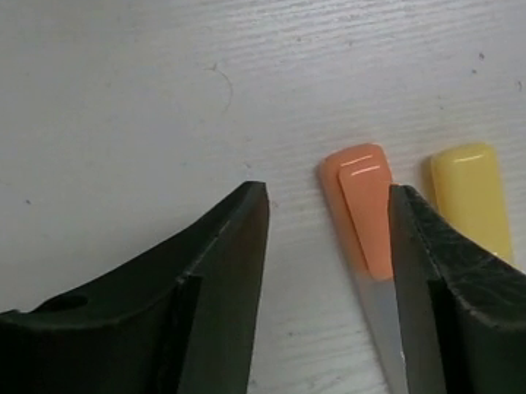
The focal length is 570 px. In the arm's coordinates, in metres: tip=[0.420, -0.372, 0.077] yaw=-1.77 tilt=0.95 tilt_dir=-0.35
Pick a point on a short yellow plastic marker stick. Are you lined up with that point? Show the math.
Short yellow plastic marker stick: pixel (466, 171)
Going straight down, the gripper lands at: (302, 185)
Gap right in the image ≈ 0.056 m
Gap up in the image ≈ 0.004 m
Image right, in the arm's axes = (cos(yaw), sin(yaw)) = (cos(-1.77), sin(-1.77)) = (-0.198, -0.980)
Image up, in the arm's axes = (-sin(yaw), cos(yaw)) = (0.980, -0.198)
Move = gap right × image right + gap up × image up = 0.056 × (-0.198, -0.980) + 0.004 × (0.980, -0.198) = (-0.007, -0.056) m
New position = tip + move = (0.420, -0.372) + (-0.007, -0.056) = (0.413, -0.428) m
Length of the move = √((-0.007)² + (-0.056)²) = 0.056 m
Lined up (within 0.02 m)? 0.056 ≥ 0.02, so no
